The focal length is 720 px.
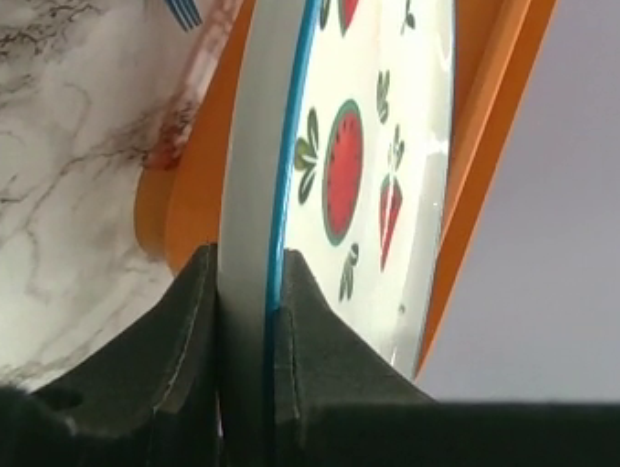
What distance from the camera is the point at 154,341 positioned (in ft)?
0.31

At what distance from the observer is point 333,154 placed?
18.7 cm

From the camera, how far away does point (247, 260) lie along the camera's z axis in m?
0.11

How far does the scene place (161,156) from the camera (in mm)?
408

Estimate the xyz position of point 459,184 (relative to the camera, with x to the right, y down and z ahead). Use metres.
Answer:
(0.070, -0.024, 0.338)

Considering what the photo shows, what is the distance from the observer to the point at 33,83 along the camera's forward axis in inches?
11.30

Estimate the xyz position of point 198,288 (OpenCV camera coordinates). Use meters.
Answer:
(-0.018, 0.009, 0.118)

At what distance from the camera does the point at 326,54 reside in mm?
172

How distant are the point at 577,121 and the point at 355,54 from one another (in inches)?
21.83

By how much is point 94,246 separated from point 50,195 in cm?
6.0

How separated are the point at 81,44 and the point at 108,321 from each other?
0.18 meters

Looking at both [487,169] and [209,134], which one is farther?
[487,169]

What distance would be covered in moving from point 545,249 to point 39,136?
561 millimetres

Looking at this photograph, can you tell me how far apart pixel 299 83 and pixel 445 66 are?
0.16 m

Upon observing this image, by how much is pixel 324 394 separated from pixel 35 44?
24.9 cm

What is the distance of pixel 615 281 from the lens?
2.361ft

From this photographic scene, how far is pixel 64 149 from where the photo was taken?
1.064 ft

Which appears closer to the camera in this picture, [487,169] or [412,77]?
[412,77]

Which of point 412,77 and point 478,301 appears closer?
point 412,77

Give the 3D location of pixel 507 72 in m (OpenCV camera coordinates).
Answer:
(0.166, -0.136, 0.600)

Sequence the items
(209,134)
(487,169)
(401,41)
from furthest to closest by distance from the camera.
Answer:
(487,169)
(209,134)
(401,41)

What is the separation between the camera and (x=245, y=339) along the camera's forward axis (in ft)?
0.36

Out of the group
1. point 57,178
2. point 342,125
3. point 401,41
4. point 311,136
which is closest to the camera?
point 311,136
